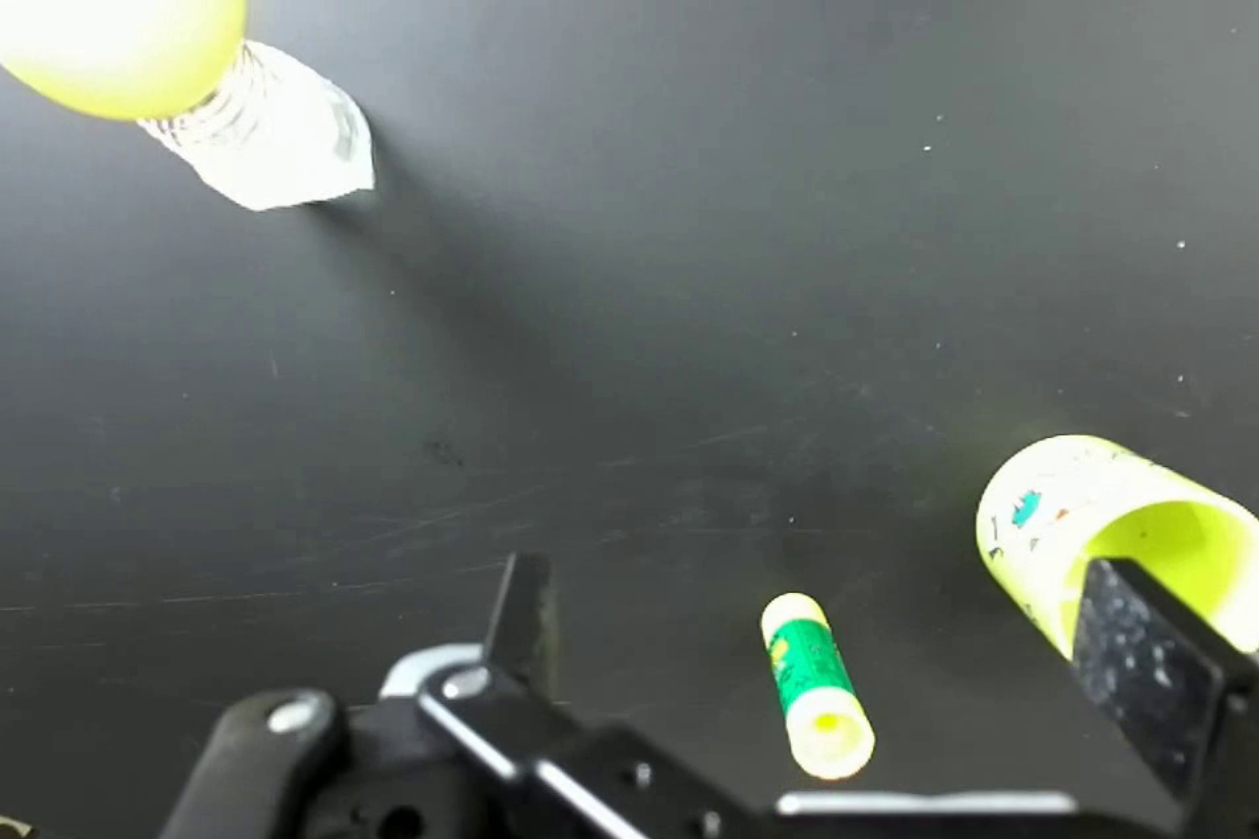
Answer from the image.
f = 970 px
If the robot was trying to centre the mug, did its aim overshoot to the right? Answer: no
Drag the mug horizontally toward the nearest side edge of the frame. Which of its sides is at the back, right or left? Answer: left
